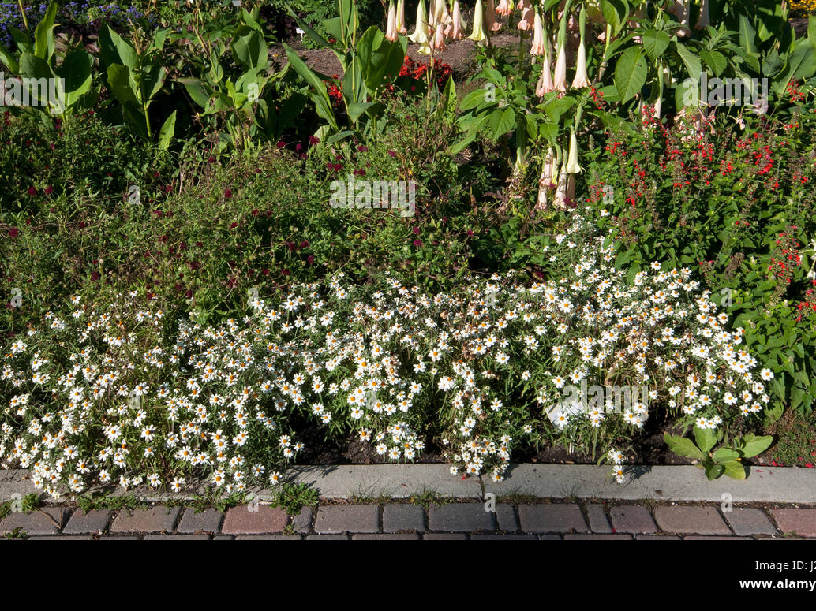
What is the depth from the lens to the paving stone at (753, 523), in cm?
276.6
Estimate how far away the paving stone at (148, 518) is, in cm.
280.3
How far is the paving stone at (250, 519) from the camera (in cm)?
278.1
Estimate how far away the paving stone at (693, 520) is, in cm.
277.1
